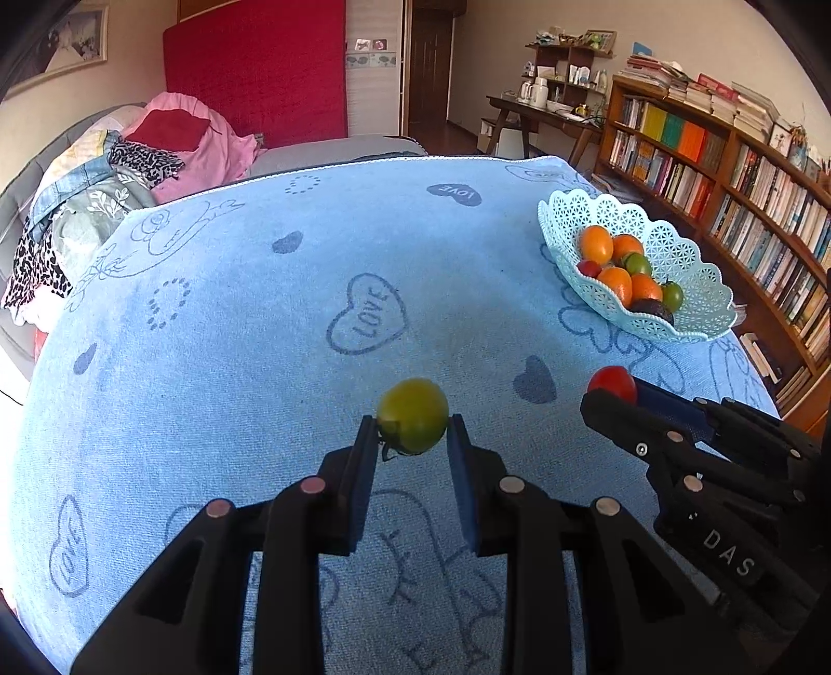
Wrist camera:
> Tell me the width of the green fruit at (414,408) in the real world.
1.1 in
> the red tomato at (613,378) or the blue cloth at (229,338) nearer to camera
the red tomato
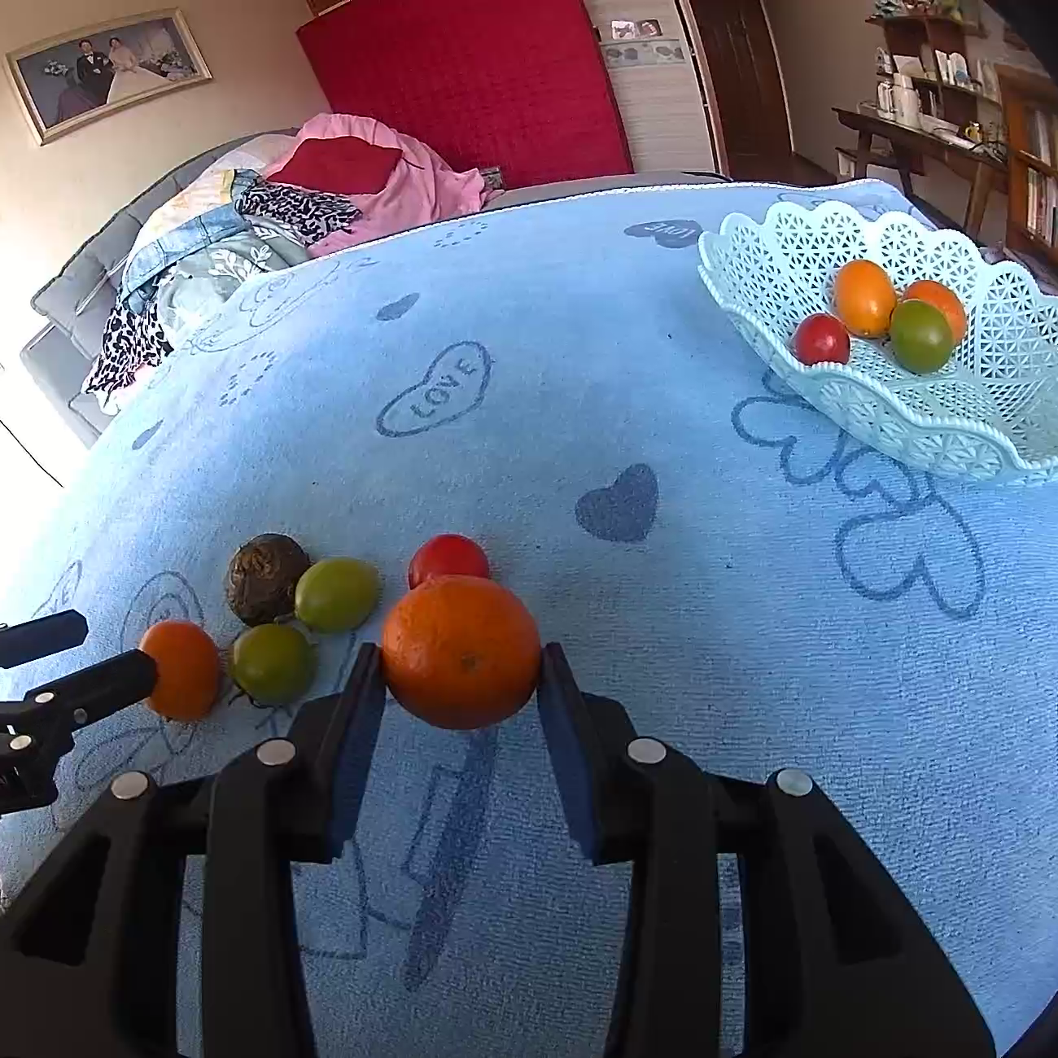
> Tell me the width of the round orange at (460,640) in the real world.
1.5 in
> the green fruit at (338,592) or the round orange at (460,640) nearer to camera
the round orange
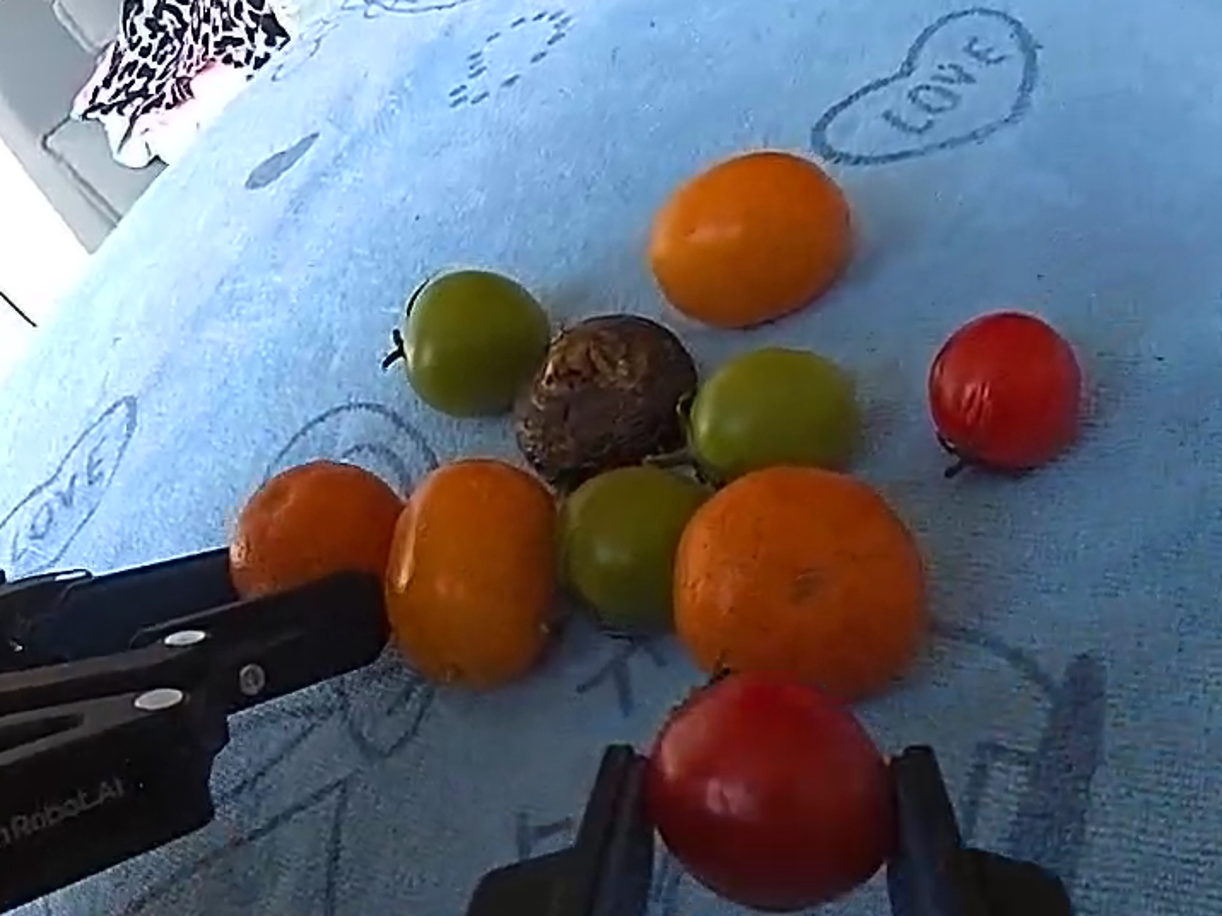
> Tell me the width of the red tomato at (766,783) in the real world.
1.0 in
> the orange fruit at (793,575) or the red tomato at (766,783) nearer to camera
the red tomato
